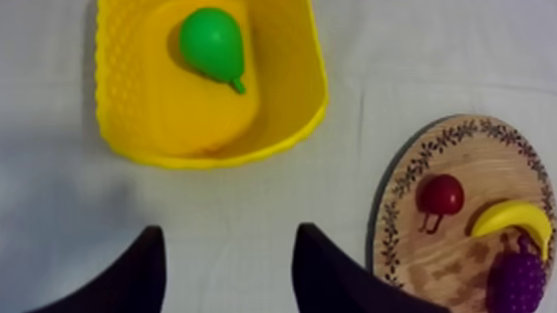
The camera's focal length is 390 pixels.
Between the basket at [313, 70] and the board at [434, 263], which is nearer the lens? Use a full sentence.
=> Measured from the camera, the closer of the board at [434, 263] and the basket at [313, 70] is the basket.
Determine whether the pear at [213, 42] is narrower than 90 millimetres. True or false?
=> True.
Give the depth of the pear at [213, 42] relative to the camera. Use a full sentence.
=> In camera coordinates, the pear at [213, 42] has a depth of 0.368 metres.
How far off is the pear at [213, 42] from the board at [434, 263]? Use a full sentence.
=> The 3D distance between the board at [434, 263] and the pear at [213, 42] comes to 0.361 metres.
